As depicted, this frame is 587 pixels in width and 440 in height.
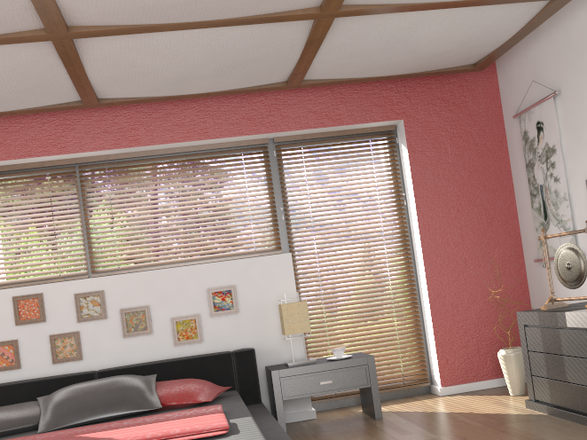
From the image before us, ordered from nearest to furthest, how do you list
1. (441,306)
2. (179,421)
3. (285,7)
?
(179,421) → (285,7) → (441,306)

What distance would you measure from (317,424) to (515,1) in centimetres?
295

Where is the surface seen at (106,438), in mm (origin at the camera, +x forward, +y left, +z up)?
(3591, 860, -1007)

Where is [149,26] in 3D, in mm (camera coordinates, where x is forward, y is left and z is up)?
(4084, 736, 989)

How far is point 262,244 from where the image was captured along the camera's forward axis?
5.94 metres

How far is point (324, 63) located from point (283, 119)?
81 centimetres

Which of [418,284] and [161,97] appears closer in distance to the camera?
[161,97]

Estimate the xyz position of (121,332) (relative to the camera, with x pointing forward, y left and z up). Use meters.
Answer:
(5.45, 1.19, -0.78)

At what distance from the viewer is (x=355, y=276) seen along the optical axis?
19.6 ft

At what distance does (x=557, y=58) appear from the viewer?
5195mm

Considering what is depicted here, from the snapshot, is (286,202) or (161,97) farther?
(286,202)

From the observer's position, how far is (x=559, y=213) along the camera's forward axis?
17.5 feet

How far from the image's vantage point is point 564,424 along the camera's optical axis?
424 centimetres

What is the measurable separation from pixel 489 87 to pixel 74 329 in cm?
358

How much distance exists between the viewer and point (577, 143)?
199 inches

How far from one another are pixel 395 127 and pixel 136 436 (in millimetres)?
3488

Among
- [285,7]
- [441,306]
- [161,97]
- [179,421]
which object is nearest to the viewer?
[179,421]

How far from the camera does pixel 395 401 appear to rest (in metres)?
5.85

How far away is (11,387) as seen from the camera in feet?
16.8

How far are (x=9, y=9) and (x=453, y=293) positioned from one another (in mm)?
3696

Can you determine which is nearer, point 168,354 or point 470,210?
point 168,354

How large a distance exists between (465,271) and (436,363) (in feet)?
2.40

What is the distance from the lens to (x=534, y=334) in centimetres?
469
